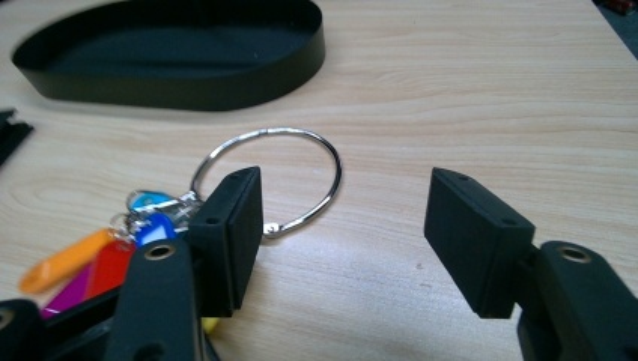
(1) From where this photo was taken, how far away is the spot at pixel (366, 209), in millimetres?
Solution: 171 millimetres
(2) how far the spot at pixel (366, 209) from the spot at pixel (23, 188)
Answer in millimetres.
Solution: 222 millimetres
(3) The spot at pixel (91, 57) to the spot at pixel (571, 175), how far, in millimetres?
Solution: 424 millimetres
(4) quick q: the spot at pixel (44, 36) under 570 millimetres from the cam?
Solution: Yes
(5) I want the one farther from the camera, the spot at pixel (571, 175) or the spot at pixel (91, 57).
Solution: The spot at pixel (91, 57)
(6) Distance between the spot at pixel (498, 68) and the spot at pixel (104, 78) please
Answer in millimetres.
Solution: 299 millimetres
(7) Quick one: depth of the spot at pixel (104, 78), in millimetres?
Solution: 248 millimetres
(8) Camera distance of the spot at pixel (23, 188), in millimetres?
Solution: 212 millimetres
